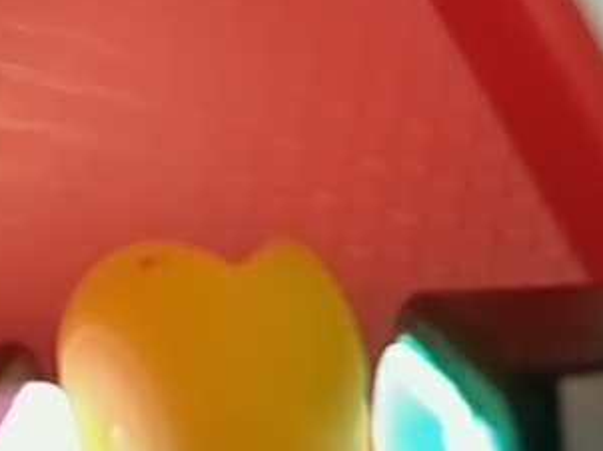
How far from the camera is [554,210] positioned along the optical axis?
13.2 centimetres

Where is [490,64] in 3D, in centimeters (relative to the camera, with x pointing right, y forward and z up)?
(3.5, 12.1, 2.9)

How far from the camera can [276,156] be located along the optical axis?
0.11 m

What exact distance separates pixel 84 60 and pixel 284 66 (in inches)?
1.34

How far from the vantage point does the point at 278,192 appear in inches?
4.50

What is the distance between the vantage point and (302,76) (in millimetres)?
114

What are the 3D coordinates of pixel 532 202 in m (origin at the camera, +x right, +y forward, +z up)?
(0.044, 0.131, 0.004)

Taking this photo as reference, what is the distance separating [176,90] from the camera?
107 mm

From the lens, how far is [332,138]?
0.12 meters

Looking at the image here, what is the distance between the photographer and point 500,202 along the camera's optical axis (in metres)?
0.13

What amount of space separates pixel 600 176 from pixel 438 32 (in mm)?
39

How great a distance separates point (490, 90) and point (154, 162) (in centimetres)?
6.3

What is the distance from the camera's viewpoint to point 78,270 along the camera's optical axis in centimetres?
10.4

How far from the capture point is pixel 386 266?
0.12m

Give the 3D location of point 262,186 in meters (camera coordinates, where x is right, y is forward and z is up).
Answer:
(-0.007, 0.113, 0.007)
